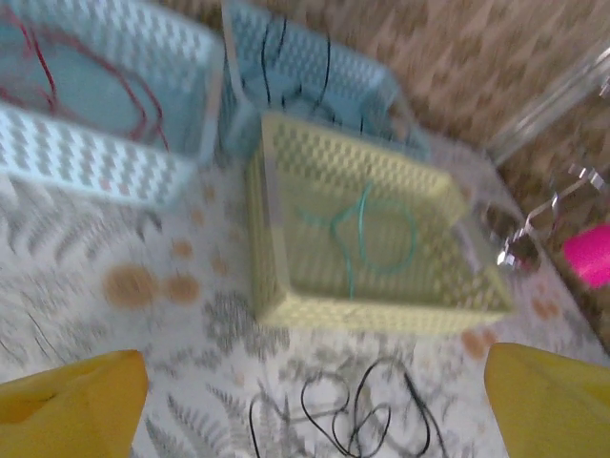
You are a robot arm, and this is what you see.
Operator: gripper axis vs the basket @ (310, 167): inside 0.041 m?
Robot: Nope.
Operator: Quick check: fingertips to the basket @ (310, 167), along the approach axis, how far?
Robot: 0.371 m.
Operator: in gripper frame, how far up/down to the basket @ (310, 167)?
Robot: 0.058 m down.
